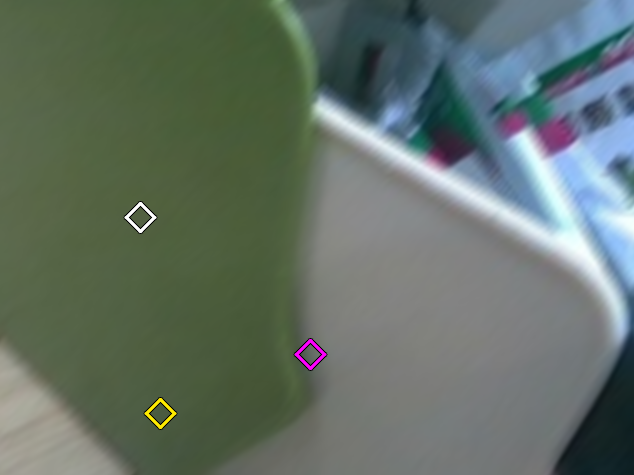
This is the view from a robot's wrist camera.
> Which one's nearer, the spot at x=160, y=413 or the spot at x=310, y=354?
The spot at x=310, y=354.
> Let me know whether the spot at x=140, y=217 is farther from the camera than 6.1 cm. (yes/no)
Yes.
